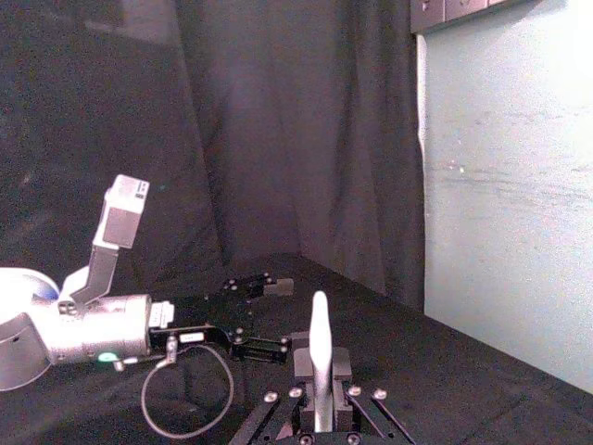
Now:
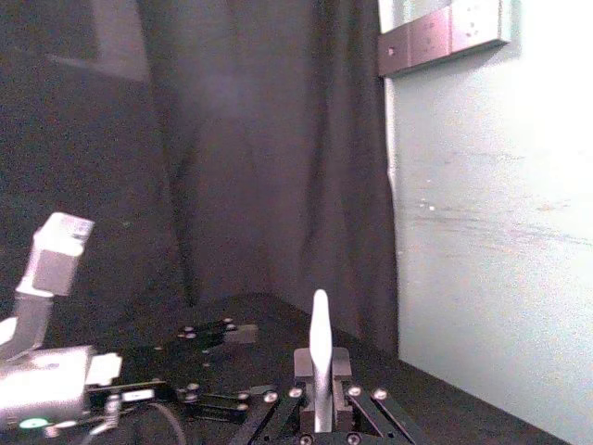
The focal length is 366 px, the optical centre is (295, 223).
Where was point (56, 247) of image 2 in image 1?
[121, 205]
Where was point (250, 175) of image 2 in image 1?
[280, 139]
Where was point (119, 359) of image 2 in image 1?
[173, 306]
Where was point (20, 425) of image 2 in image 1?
[98, 358]
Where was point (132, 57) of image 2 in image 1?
[164, 22]
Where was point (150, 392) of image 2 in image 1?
[201, 335]
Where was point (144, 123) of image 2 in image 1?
[176, 89]
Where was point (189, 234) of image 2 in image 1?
[222, 197]
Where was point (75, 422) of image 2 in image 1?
[138, 359]
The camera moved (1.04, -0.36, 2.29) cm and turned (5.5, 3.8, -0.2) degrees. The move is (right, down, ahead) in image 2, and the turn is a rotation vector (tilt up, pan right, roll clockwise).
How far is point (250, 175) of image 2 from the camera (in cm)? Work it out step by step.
Match in image 1: (280, 139)
Lens distortion: small
Corrected for the turn = (280, 139) rotated by (-5.5, -3.8, 0.2) degrees = (256, 175)
Shift in x = 256 - 250 = 6 px, too small to triangulate
Depth by eye ≈ 81.3 cm
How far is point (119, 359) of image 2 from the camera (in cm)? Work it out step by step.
Match in image 1: (173, 306)
Lens distortion: small
Corrected for the turn = (173, 306) rotated by (-5.5, -3.8, 0.2) degrees = (141, 346)
Shift in x = 141 - 119 = 22 px
Pixels from centre = 141 - 295 = -154 px
Depth = (focal length × move right - pixels from centre × move ahead) / shift = (366 × 1.04 - (-154) × 2.29) / 22 = (380.64 - (-352.66)) / 22 = 733.3 / 22 = 33.3 cm
